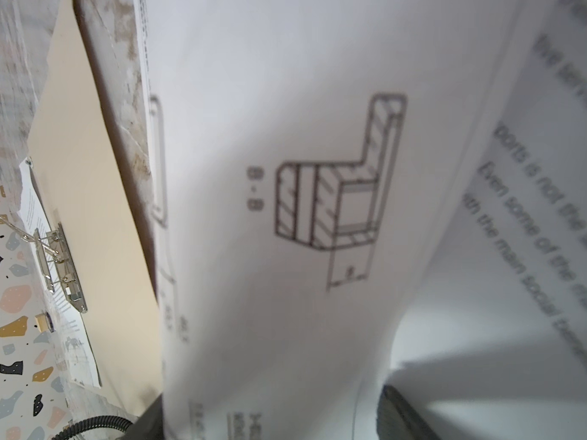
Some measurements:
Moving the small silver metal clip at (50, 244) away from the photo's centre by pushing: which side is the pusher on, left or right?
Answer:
Right.
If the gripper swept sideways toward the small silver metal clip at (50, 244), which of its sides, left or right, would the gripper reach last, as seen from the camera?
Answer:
Left.
